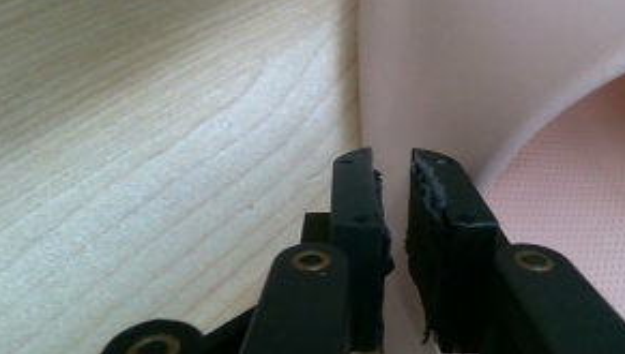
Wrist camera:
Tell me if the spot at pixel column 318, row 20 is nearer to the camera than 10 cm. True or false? false
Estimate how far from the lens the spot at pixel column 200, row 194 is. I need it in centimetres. Approximately 12.7 cm.
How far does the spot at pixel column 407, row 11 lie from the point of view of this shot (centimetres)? 12.0 cm, roughly.
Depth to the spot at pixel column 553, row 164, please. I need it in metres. It's 0.154 m away.
